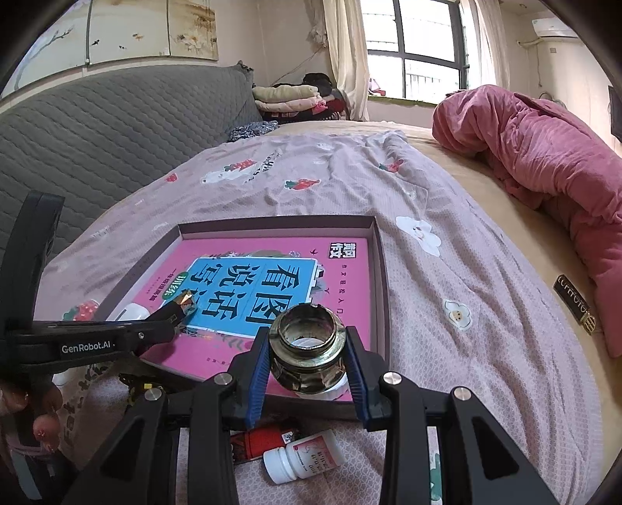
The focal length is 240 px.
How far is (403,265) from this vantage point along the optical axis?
0.845 feet

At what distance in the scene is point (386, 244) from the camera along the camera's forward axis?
29.2 centimetres

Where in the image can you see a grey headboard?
(97,136)

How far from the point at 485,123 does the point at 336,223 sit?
0.643 meters

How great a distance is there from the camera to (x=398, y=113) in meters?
2.173

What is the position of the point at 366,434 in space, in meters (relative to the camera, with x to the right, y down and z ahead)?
(0.037, 0.105, 0.125)

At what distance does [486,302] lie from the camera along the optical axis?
0.199m

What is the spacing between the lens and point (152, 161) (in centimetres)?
73.1

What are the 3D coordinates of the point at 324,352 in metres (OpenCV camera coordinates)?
(0.007, 0.035, 0.101)

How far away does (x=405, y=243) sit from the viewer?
0.272 m

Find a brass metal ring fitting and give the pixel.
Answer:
(307, 350)

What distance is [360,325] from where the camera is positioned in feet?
0.635

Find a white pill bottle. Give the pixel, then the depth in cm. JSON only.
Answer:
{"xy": [303, 458], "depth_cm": 10.8}

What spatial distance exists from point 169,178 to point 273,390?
2.432ft

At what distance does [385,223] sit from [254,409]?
0.299 metres

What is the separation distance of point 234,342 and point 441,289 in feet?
0.677

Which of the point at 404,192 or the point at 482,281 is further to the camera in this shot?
the point at 404,192

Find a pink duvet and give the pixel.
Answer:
(544, 163)

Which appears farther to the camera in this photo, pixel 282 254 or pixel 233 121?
pixel 233 121

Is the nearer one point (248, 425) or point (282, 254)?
point (248, 425)

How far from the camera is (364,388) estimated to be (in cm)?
7.3
